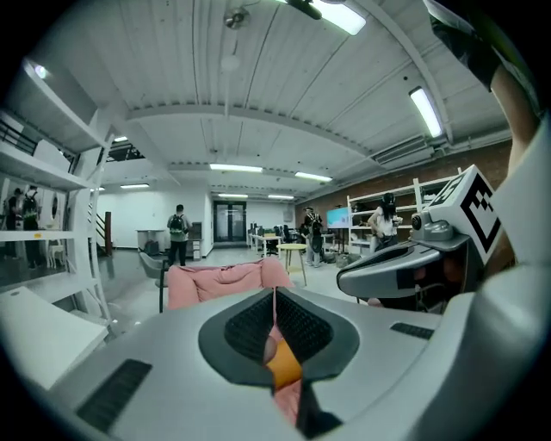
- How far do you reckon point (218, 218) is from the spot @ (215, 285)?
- Looks like 5.36 metres.
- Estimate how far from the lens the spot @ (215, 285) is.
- The camera is 0.59 metres from the spot @ (215, 285).
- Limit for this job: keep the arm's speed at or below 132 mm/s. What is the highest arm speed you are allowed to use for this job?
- The highest arm speed allowed is 132 mm/s.
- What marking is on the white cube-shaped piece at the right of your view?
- A black and white square code
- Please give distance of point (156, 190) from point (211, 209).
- approx 2.28 metres
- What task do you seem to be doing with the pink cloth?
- Gripping or handling it
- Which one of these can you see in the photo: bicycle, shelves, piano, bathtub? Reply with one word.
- Shelves
